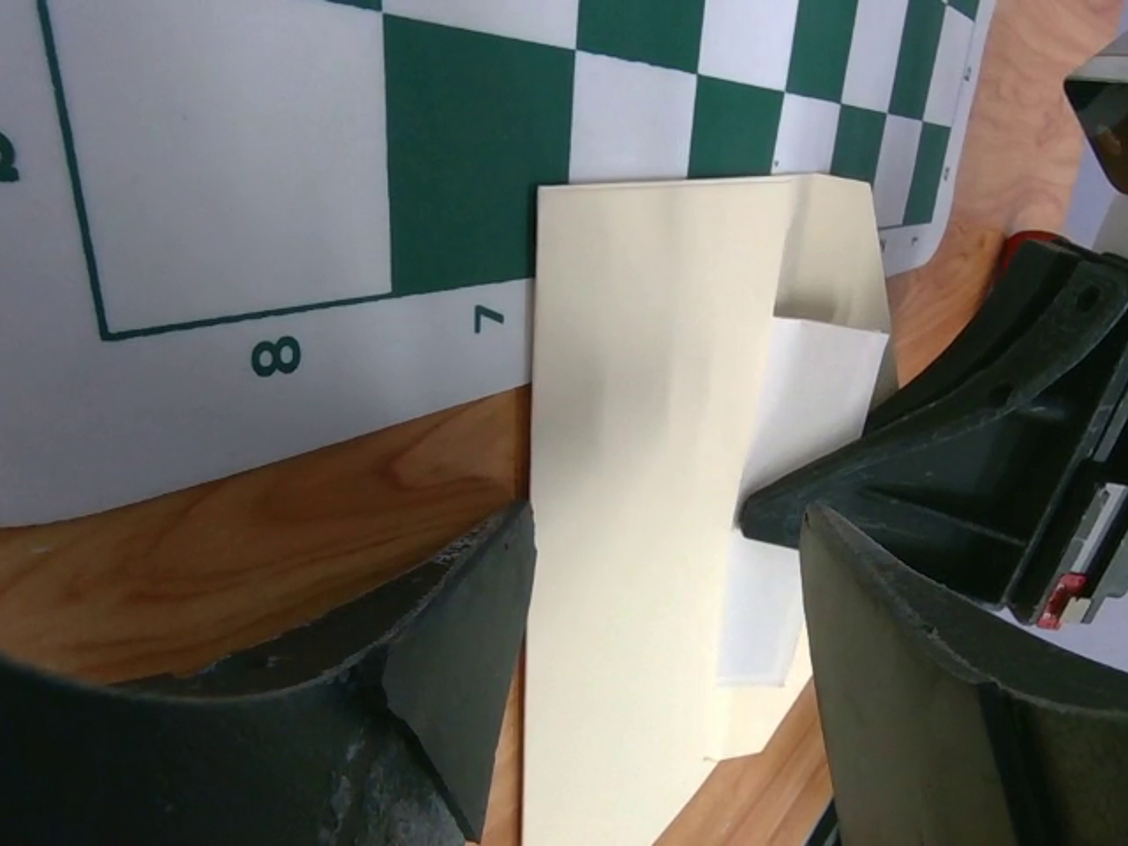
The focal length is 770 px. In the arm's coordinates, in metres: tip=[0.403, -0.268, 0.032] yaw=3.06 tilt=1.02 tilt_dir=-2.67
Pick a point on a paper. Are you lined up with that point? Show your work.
Paper: pixel (700, 274)
Where the gripper would land if it went straight down: (573, 484)
Gap right in the picture ≈ 0.043 m
Gap up in the picture ≈ 0.038 m
Picture right, in the arm's axes = (cos(yaw), sin(yaw)) = (cos(3.06), sin(3.06)) = (-0.997, 0.082)
Picture up, in the arm's axes = (-sin(yaw), cos(yaw)) = (-0.082, -0.997)
Move = gap right × picture right + gap up × picture up = 0.043 × (-0.997, 0.082) + 0.038 × (-0.082, -0.997) = (-0.046, -0.034) m
New position = tip + move = (0.403, -0.268) + (-0.046, -0.034) = (0.357, -0.302) m
Length of the move = √((-0.046)² + (-0.034)²) = 0.057 m
Lined up (within 0.02 m)? 0.057 ≥ 0.02, so no
